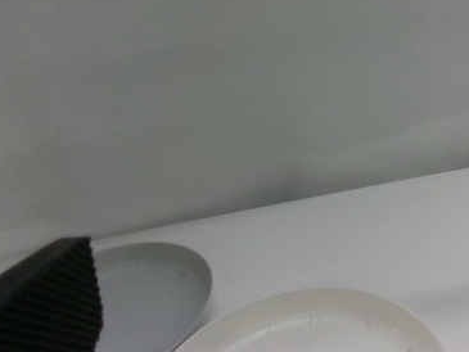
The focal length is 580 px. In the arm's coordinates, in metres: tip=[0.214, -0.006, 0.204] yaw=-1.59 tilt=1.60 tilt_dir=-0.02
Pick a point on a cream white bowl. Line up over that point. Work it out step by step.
Cream white bowl: at (306, 328)
Where the gripper would land: below the image
Gap right in the image: about -0.044 m
Gap up in the image: about 0.245 m
Image right, in the arm's axes = (cos(yaw), sin(yaw)) = (cos(-1.59), sin(-1.59)) = (-0.019, -1.000)
Image up, in the arm's axes = (-sin(yaw), cos(yaw)) = (1.000, -0.019)
Move = gap right * image right + gap up * image up = -0.044 * (-0.019, -1.000) + 0.245 * (1.000, -0.019) = (0.246, 0.039) m
New position = tip + move = (0.214, -0.006) + (0.246, 0.039) = (0.460, 0.033) m
Distance to move = sqrt(0.246^2 + 0.039^2) = 0.249 m
Lined up to begin with (within 0.02 m)? 0.249 >= 0.02, so no
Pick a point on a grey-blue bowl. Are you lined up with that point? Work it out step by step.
Grey-blue bowl: at (144, 276)
Where the gripper would land: below the image
Gap right in the image: about -0.191 m
Gap up in the image: about 0.340 m
Image right, in the arm's axes = (cos(yaw), sin(yaw)) = (cos(-1.59), sin(-1.59)) = (-0.019, -1.000)
Image up, in the arm's axes = (-sin(yaw), cos(yaw)) = (1.000, -0.019)
Move = gap right * image right + gap up * image up = -0.191 * (-0.019, -1.000) + 0.340 * (1.000, -0.019) = (0.344, 0.185) m
New position = tip + move = (0.214, -0.006) + (0.344, 0.185) = (0.558, 0.179) m
Distance to move = sqrt(0.344^2 + 0.185^2) = 0.391 m
Lined up (within 0.02 m)? 0.391 >= 0.02, so no
